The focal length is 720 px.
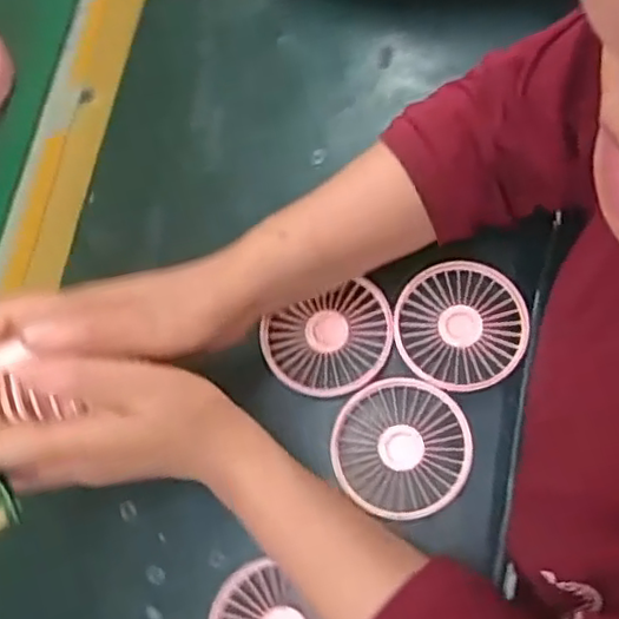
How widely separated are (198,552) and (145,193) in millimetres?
260

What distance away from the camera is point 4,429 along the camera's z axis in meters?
0.358

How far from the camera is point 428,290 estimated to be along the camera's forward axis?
492 millimetres

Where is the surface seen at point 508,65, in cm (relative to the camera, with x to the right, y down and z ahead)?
(11.7, -14.3, 42.0)

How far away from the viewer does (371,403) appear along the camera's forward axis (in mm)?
477

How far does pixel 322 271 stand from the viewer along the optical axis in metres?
0.428

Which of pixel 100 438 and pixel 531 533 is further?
pixel 100 438

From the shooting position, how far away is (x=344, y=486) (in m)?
0.452

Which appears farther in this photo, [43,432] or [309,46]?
[309,46]

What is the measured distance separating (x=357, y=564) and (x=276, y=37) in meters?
0.401

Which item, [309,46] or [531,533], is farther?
[309,46]

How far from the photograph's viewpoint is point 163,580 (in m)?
0.459

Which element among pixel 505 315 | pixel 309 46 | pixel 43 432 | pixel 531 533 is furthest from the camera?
pixel 309 46

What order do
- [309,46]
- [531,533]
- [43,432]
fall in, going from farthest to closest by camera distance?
[309,46]
[43,432]
[531,533]

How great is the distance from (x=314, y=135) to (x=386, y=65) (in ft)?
0.260

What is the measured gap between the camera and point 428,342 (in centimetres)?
48.0

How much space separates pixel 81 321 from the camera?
37.1 cm

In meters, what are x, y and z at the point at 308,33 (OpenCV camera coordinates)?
(0.000, -0.214, 0.570)

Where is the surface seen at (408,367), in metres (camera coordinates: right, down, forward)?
(0.066, 0.038, 0.474)

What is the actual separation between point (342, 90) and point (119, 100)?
171 mm

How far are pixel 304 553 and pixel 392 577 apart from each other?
4.8 cm

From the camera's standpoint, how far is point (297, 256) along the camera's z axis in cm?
41.0

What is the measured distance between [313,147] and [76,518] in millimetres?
309
